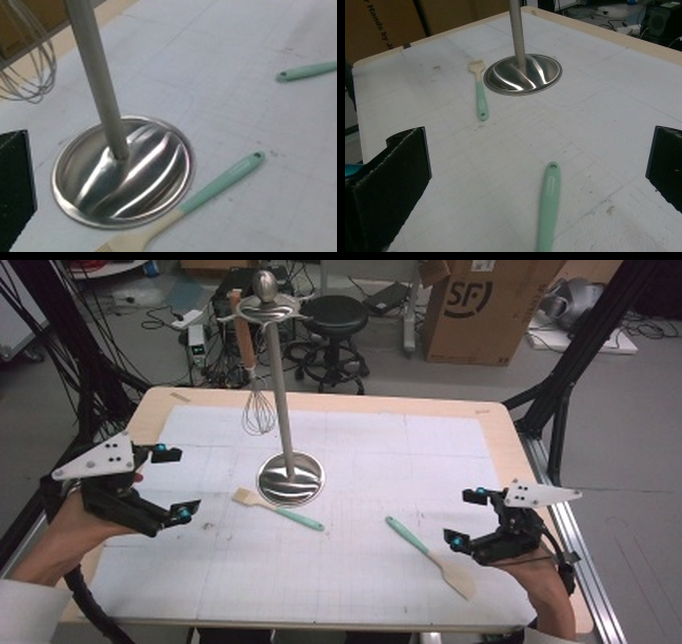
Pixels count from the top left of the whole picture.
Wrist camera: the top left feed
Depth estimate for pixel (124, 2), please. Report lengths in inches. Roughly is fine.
27
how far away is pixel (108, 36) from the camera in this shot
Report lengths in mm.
561
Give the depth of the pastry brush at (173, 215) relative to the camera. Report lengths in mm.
318
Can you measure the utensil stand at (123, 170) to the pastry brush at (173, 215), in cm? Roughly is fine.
7
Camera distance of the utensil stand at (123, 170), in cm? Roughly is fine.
35
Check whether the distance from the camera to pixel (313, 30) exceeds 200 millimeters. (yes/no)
Yes.
